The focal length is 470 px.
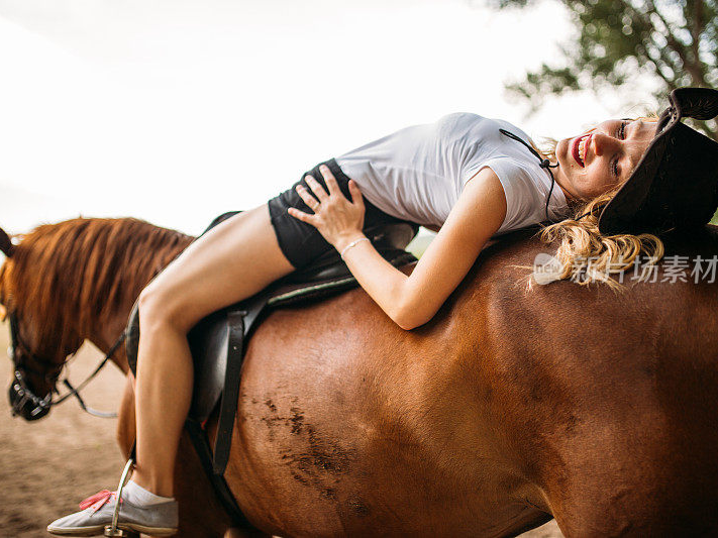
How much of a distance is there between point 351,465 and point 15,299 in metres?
2.03

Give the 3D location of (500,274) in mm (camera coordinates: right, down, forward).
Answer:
(374, 13, 1238)

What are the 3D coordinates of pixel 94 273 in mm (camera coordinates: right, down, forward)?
(-1280, 19, 2239)

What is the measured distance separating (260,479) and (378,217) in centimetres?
101

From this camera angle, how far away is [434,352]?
1.25m

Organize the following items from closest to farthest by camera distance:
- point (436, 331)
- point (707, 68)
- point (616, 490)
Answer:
1. point (616, 490)
2. point (436, 331)
3. point (707, 68)

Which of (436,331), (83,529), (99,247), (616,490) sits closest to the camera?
(616,490)

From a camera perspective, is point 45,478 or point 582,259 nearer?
point 582,259

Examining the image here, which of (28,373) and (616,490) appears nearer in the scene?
(616,490)

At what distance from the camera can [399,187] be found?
158 cm

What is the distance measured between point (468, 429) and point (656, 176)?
0.76 m

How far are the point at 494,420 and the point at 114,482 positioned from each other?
4.58 m

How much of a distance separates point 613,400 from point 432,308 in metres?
0.46

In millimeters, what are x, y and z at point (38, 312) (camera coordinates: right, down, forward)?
(-1612, 218, 2326)

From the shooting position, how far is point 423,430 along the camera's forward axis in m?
1.25

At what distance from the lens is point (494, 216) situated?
1.22 m

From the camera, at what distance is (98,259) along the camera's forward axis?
7.38 ft

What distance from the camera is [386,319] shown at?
1.41 m

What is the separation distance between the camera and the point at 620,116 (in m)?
1.55

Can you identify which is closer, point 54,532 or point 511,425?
point 511,425

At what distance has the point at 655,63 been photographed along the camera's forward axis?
8.31 m

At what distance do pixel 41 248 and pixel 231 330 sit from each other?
4.32ft

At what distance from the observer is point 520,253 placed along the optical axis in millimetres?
1269
